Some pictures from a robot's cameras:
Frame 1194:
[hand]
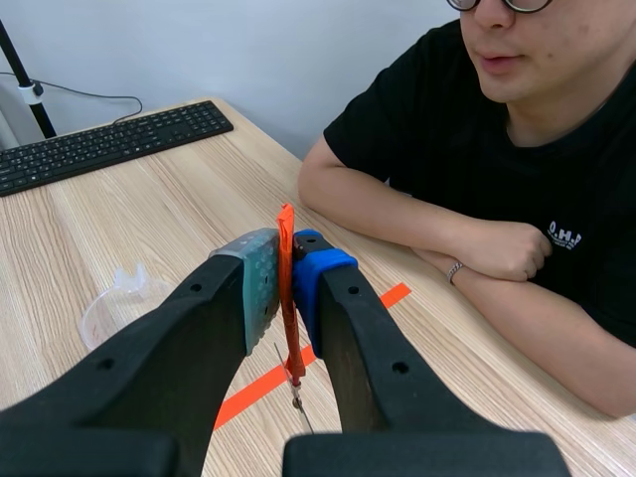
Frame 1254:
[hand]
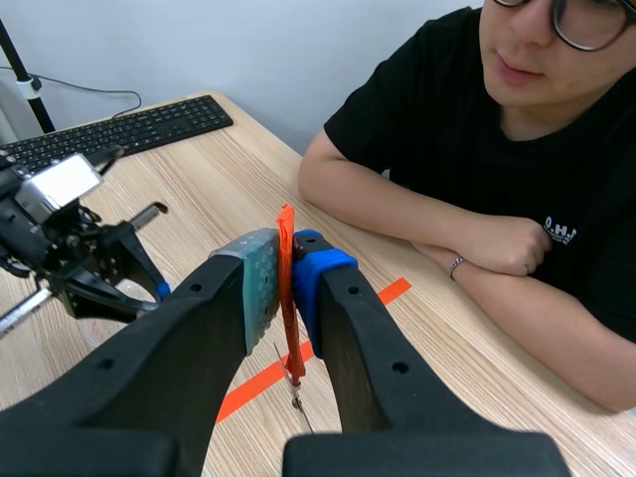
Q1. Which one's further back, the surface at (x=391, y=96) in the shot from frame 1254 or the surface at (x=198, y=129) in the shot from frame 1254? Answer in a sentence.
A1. Between the surface at (x=391, y=96) in the shot from frame 1254 and the surface at (x=198, y=129) in the shot from frame 1254, the one lying at greater depth is the surface at (x=198, y=129) in the shot from frame 1254.

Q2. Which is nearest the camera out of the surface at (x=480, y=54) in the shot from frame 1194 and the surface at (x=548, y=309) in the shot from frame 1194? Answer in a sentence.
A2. Of the two, the surface at (x=480, y=54) in the shot from frame 1194 and the surface at (x=548, y=309) in the shot from frame 1194, the one nearest the camera is the surface at (x=480, y=54) in the shot from frame 1194.

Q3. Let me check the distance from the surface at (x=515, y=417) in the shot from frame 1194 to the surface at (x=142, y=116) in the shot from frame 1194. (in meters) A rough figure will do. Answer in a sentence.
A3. As the crow flies, the surface at (x=515, y=417) in the shot from frame 1194 to the surface at (x=142, y=116) in the shot from frame 1194 is 0.82m.

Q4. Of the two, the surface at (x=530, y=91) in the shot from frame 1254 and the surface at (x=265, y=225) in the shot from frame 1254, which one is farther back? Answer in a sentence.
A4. In terms of distance to the camera, between the surface at (x=530, y=91) in the shot from frame 1254 and the surface at (x=265, y=225) in the shot from frame 1254 the larger belongs to the surface at (x=265, y=225) in the shot from frame 1254.

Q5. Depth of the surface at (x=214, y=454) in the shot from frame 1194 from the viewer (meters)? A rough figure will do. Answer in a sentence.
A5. The depth of the surface at (x=214, y=454) in the shot from frame 1194 is 0.38m.

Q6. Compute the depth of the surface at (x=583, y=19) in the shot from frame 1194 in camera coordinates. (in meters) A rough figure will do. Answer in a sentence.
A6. Measured from the camera, the surface at (x=583, y=19) in the shot from frame 1194 is 0.30m away.

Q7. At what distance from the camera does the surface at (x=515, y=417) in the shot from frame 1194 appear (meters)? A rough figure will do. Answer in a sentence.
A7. The distance between the lens and the surface at (x=515, y=417) in the shot from frame 1194 is 0.43m.

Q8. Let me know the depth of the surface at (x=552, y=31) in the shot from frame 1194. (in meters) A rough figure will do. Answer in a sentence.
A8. From the look of it, the surface at (x=552, y=31) in the shot from frame 1194 is 0.31m from the camera.

